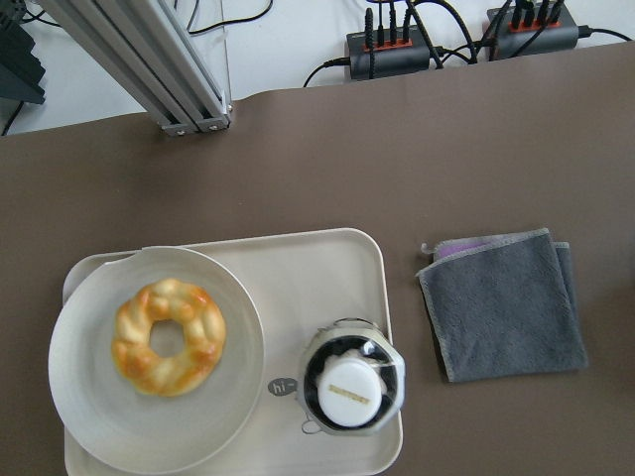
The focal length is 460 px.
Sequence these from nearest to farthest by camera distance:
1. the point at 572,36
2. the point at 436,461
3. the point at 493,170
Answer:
the point at 436,461
the point at 493,170
the point at 572,36

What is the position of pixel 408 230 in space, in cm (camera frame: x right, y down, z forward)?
(8.6, -0.6, 44.0)

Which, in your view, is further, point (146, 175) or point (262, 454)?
point (146, 175)

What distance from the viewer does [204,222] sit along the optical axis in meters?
0.455

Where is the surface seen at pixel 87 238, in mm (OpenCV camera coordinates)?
(-232, 2, 461)

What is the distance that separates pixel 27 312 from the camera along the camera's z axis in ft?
1.492

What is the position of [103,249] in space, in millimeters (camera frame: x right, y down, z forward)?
(-215, 13, 458)

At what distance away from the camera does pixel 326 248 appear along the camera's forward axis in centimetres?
44.1

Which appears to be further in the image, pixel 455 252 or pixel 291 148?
pixel 291 148

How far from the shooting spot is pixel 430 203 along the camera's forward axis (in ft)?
1.452

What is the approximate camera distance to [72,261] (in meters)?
0.459

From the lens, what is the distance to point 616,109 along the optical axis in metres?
0.444

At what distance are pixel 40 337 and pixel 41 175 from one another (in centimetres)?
16.6

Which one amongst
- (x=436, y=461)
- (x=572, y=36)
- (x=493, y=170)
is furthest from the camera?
(x=572, y=36)

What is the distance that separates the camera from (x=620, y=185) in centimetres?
43.2

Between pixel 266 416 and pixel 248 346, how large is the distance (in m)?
0.066

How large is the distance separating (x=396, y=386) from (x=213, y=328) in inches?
7.12

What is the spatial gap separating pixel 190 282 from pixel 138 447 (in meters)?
0.155

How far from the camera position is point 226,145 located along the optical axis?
46.5 cm

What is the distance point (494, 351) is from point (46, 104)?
1.982 feet

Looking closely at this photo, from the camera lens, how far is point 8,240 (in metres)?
0.467

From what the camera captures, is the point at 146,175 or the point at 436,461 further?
the point at 146,175

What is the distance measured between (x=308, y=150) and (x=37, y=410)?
1.195 ft
